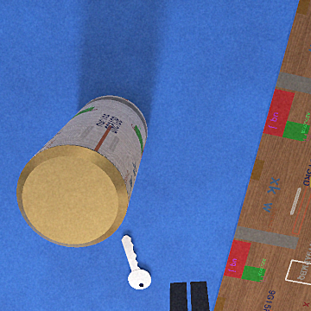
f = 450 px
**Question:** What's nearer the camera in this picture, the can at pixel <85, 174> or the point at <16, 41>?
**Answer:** can at pixel <85, 174>

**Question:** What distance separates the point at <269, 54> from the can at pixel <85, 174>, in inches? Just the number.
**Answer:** 7.0

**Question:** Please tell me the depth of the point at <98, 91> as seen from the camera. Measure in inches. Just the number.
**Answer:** 13.2

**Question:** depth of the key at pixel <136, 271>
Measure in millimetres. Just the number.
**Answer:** 377

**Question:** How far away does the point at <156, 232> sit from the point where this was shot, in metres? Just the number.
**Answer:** 0.369

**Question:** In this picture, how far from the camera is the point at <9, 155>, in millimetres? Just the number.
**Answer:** 355

